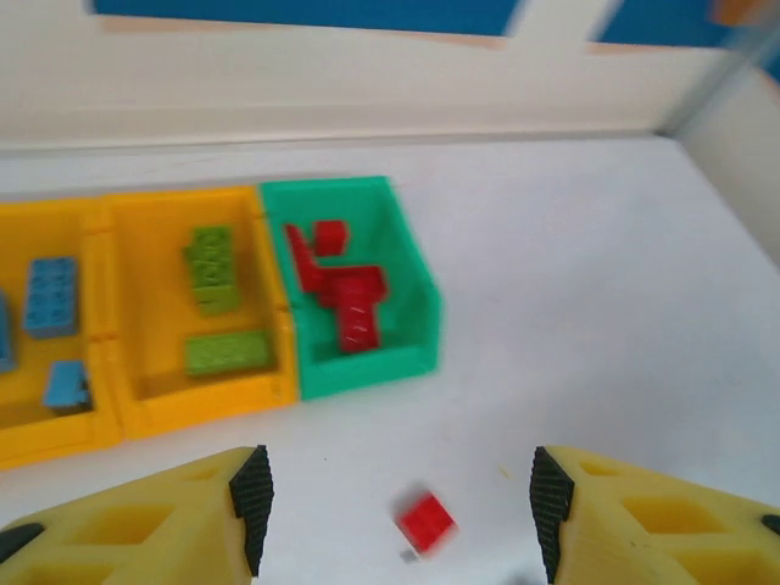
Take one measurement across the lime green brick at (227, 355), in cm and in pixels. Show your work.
Real size ≈ 3.2 cm
Edge pixels: (225, 334), (229, 371)
Apparent size = sqrt((229 - 225)^2 + (371 - 334)^2) = 37 px
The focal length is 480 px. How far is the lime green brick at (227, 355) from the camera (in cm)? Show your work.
Depth = focal length * real size / apparent size = 480 * 3.2 / 37 = 41.5 cm
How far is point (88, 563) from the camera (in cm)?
5.9
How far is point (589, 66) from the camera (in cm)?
63.1
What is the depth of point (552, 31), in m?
0.563
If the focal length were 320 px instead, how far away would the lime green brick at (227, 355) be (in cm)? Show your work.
Depth = focal length * real size / apparent size = 320 * 3.2 / 37 = 27.7 cm
